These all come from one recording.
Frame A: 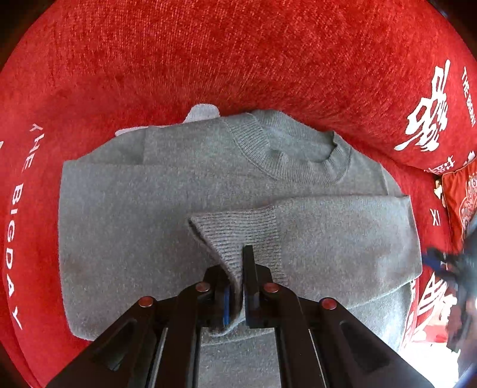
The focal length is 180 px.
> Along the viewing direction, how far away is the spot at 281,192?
The camera's distance to the spot at 281,192 comes out to 0.166 m.
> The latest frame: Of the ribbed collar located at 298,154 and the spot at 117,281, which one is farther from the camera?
Of the spot at 117,281 and the ribbed collar located at 298,154, the one farther from the camera is the ribbed collar located at 298,154.
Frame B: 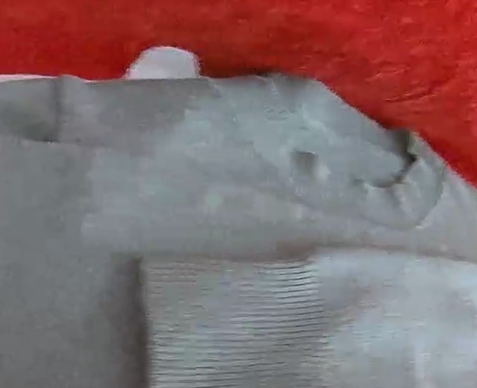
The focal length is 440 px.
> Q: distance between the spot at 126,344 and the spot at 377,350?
Between the spot at 126,344 and the spot at 377,350, the distance is 0.118 m.
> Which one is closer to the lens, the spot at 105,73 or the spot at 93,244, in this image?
From the camera's viewpoint, the closer of the spot at 105,73 and the spot at 93,244 is the spot at 93,244.
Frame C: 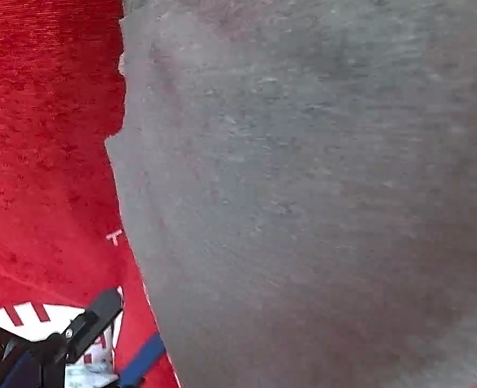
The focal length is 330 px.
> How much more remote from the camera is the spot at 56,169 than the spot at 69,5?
The additional distance from the camera to the spot at 56,169, beyond the spot at 69,5, is 0.100 m.
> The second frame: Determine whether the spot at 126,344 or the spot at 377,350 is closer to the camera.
Of the two, the spot at 126,344 and the spot at 377,350, the one nearest the camera is the spot at 126,344.
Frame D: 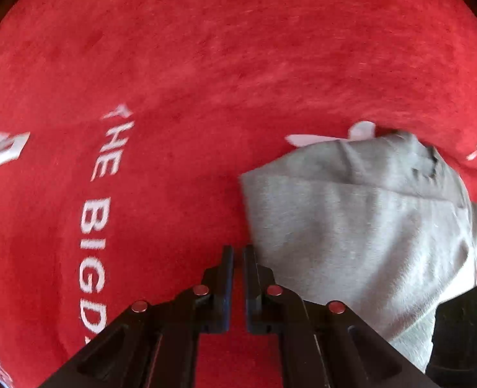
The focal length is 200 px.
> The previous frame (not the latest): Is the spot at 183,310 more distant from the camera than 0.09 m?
yes
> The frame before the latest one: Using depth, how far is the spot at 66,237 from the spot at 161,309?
The spot at 66,237 and the spot at 161,309 are 0.254 m apart.
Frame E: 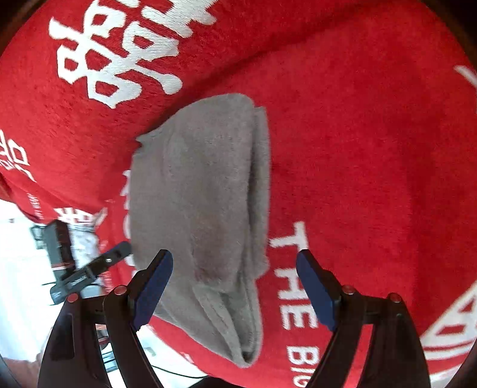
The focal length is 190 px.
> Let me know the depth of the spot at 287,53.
Along the camera's viewing axis, the spot at 287,53 is 0.160 m out.
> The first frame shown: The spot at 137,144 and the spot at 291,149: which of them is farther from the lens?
Comparing the spot at 291,149 and the spot at 137,144, the more distant object is the spot at 291,149.
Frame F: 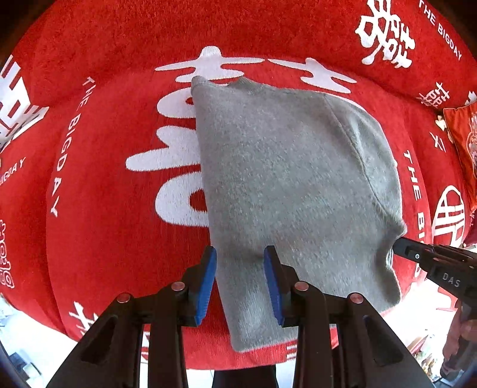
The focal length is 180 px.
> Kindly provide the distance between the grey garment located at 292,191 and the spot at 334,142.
The grey garment located at 292,191 and the spot at 334,142 are 0.076 m apart.
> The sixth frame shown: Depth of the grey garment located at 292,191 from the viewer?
The distance between the lens and the grey garment located at 292,191 is 0.147 m.
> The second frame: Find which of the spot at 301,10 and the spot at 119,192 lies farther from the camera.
Of the spot at 301,10 and the spot at 119,192, the more distant from the viewpoint is the spot at 301,10.
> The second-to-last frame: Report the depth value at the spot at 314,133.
Relative to the camera, the spot at 314,133 sits at a depth of 0.149 m.
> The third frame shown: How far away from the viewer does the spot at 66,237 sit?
The distance from the camera to the spot at 66,237 is 0.374 m.
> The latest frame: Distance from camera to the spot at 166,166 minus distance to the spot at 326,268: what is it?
Behind the spot at 326,268, at a greater camera distance, sits the spot at 166,166, by 0.052 m.
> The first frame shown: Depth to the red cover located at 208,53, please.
The camera's distance to the red cover located at 208,53 comes out to 0.101 m.
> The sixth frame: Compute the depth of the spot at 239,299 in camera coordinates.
The spot at 239,299 sits 0.139 m from the camera.
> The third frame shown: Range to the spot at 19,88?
The distance between the lens and the spot at 19,88 is 0.226 m.
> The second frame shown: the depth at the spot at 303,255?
Relative to the camera, the spot at 303,255 sits at a depth of 0.202 m.
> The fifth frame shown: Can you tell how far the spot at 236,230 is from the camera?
The spot at 236,230 appears at a camera distance of 0.142 m.
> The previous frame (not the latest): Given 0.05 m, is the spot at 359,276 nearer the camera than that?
no
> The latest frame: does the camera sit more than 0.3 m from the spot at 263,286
no
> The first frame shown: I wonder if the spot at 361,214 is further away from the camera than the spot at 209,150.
yes
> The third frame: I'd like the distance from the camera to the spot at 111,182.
The depth at the spot at 111,182 is 0.352 m.
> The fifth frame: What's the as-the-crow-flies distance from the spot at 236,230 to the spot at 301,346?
From the spot at 236,230 to the spot at 301,346 it is 0.140 m.
